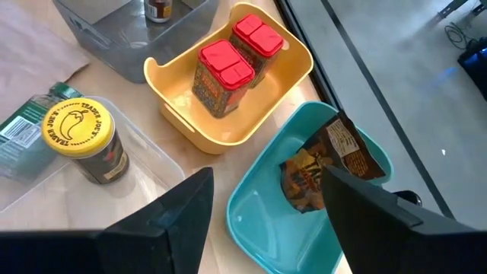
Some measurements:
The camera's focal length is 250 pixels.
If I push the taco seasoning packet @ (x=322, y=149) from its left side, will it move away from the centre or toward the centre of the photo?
Away from the centre.
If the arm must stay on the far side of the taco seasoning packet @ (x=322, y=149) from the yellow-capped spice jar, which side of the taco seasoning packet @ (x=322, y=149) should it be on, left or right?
Right.
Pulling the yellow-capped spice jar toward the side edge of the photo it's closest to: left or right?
Left.
